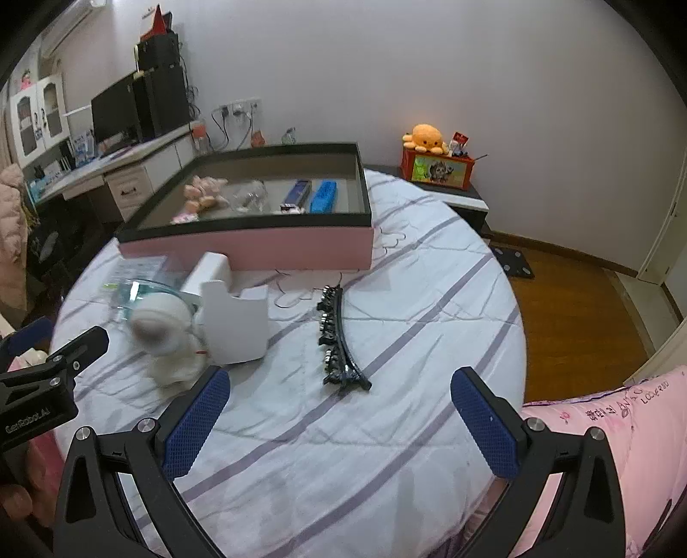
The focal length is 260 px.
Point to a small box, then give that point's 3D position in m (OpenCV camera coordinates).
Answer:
[436, 165], at (0.443, -0.588, 1.043)

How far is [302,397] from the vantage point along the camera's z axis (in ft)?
0.54

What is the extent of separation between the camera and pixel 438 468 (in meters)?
0.13

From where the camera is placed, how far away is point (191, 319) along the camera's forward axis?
0.16 metres

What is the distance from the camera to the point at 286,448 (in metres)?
0.14

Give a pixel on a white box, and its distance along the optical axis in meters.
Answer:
(233, 324), 0.163 meters

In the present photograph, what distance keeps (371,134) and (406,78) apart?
0.36 meters

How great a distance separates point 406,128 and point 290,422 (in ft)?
4.54

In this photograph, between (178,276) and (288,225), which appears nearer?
(288,225)

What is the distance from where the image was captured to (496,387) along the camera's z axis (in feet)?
0.53

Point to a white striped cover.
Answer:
(387, 429)

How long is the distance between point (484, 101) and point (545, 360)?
51.21 inches

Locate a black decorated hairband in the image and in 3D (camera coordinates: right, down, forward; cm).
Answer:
(339,338), at (0.1, 3.1, 18.4)

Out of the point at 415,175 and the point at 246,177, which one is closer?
the point at 246,177

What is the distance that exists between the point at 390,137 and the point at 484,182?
59.8 cm

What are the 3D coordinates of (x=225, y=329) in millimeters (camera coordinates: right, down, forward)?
(-73, 23, 160)

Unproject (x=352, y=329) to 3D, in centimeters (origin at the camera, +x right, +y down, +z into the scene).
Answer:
(1.1, 2.7, 20.1)

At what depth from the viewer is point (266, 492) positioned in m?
0.12

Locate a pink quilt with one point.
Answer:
(622,429)

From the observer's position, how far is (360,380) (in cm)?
16.5

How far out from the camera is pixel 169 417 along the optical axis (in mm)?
66

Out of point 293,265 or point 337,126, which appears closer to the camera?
point 293,265
